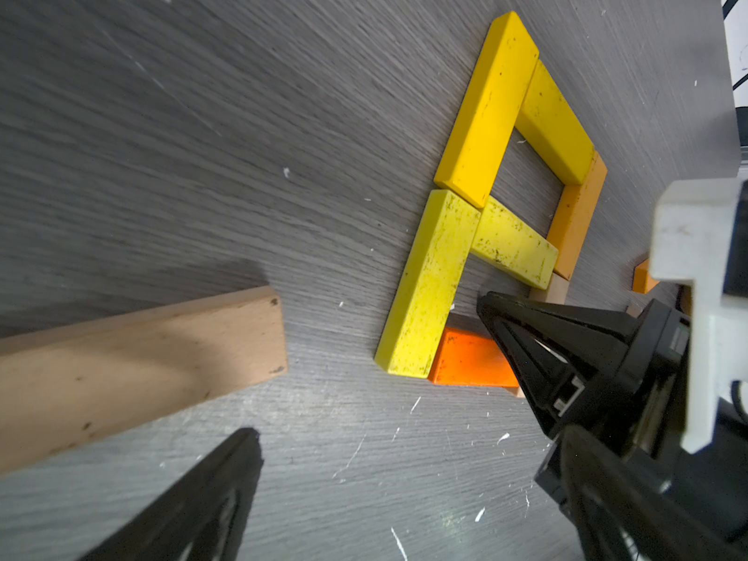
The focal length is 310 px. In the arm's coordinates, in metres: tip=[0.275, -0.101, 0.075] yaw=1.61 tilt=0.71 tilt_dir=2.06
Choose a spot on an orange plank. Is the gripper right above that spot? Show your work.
Orange plank: pixel (471, 361)
Going straight down, the gripper lands at: (319, 367)
Offset right in the picture ≈ 0.086 m
Offset up in the picture ≈ -0.016 m
Picture right, in the arm's axes = (cos(yaw), sin(yaw)) = (cos(1.61), sin(1.61)) = (-0.039, 0.999)
Picture up, in the arm's axes = (-sin(yaw), cos(yaw)) = (-0.999, -0.039)
Move = offset right · picture right + offset up · picture up = 0.086 · (-0.039, 0.999) + (-0.016) · (-0.999, -0.039) = (0.013, 0.087) m
New position = tip + move = (0.275, -0.101) + (0.013, 0.087) = (0.288, -0.014) m
Distance to move = √(0.013² + 0.087²) = 0.088 m
Lined up (within 0.02 m)? 0.088 ≥ 0.02, so no
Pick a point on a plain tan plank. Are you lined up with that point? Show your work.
Plain tan plank: pixel (50, 390)
Going straight down, the gripper lands at: (319, 367)
Offset right in the picture ≈ -0.079 m
Offset up in the picture ≈ 0.023 m (as if seen from straight overhead; perspective puts the point's pixel below the landing spot)
Picture right, in the arm's axes = (cos(yaw), sin(yaw)) = (cos(1.61), sin(1.61)) = (-0.039, 0.999)
Picture up, in the arm's axes = (-sin(yaw), cos(yaw)) = (-0.999, -0.039)
Move = offset right · picture right + offset up · picture up = -0.079 · (-0.039, 0.999) + 0.023 · (-0.999, -0.039) = (-0.020, -0.080) m
New position = tip + move = (0.275, -0.101) + (-0.020, -0.080) = (0.255, -0.181) m
Distance to move = √((-0.020)² + (-0.080)²) = 0.082 m
Lined up (within 0.02 m)? 0.082 ≥ 0.02, so no
